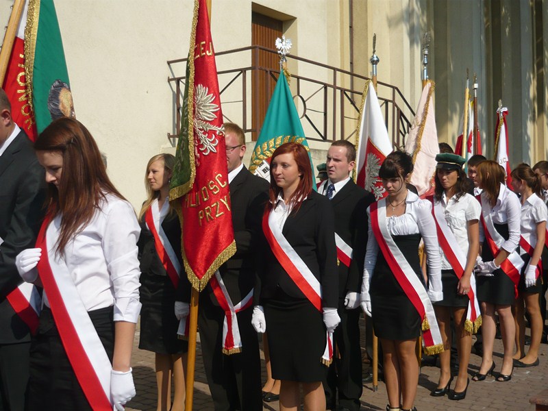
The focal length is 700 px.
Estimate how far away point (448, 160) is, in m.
4.965
